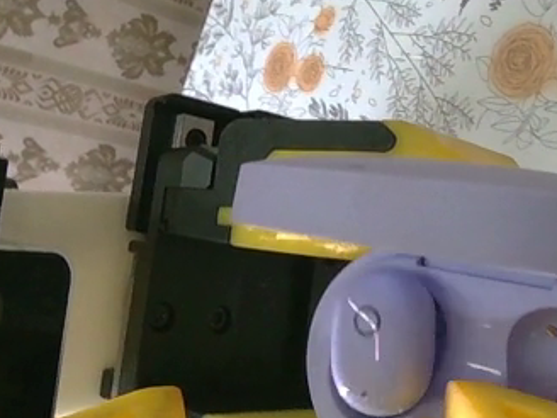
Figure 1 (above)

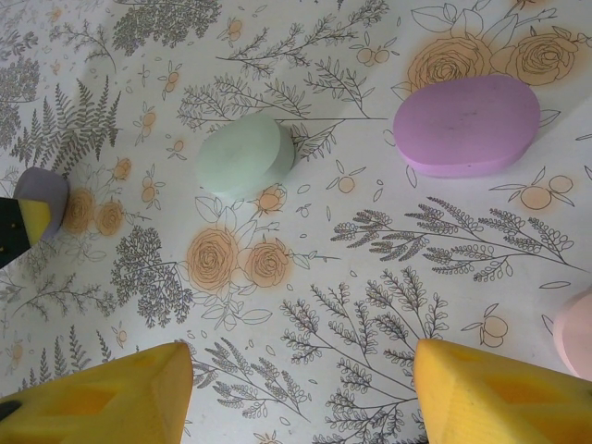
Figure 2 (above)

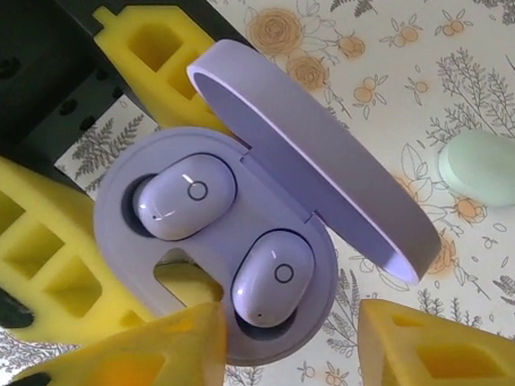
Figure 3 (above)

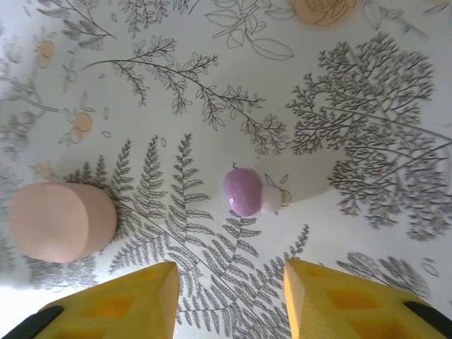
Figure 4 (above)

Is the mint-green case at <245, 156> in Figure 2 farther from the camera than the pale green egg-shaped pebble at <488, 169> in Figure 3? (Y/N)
N
